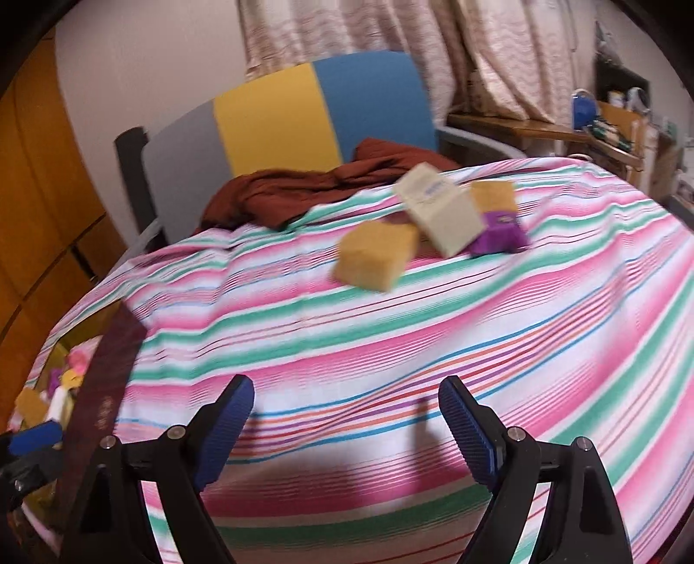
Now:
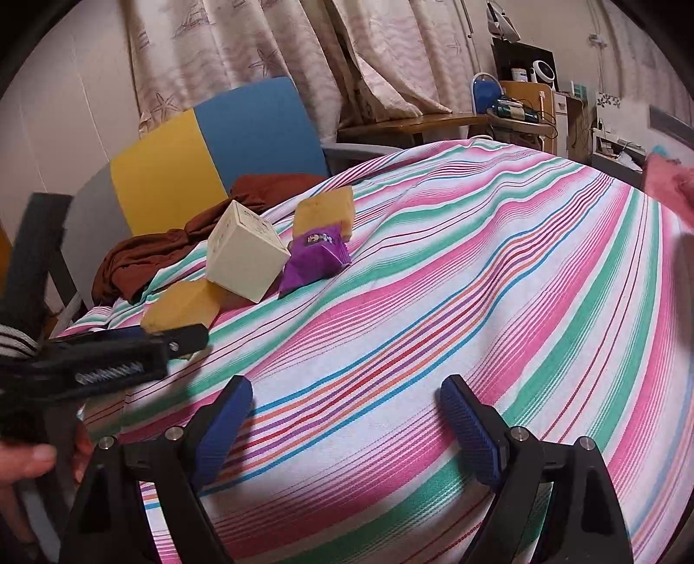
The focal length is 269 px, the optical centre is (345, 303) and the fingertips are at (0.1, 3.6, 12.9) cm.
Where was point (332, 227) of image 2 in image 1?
[509, 213]
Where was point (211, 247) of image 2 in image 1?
[410, 198]
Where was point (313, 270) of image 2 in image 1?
[500, 243]
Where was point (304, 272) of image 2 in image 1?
[493, 243]
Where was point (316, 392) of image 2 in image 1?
[527, 335]
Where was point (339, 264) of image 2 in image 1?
[518, 245]
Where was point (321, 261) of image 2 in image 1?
[506, 239]
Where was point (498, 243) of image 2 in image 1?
[618, 262]
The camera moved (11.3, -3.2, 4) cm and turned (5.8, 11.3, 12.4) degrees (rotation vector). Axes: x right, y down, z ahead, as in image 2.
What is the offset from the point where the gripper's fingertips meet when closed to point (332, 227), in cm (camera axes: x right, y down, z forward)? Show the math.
In image 1: (509, 213)
Lens distortion: too large to triangulate
Depth ≈ 22.3 cm
Right of the camera ≈ -1.1 cm
Down from the camera ≈ -6.6 cm
Offset = (right, down, depth) − fingertips = (-1.1, -6.6, 22.3) − (0.1, 3.6, 12.9) = (-1.2, -10.2, 9.4) cm
Would closing now pinch that exact spot? no
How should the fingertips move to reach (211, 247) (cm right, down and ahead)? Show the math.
In image 1: (410, 198)
Lens distortion: too large to triangulate
Depth ≈ 21.6 cm
Right of the camera ≈ -12.1 cm
Down from the camera ≈ -5.1 cm
Offset = (right, down, depth) − fingertips = (-12.1, -5.1, 21.6) − (0.1, 3.6, 12.9) = (-12.2, -8.7, 8.7) cm
Would closing now pinch that exact spot? no
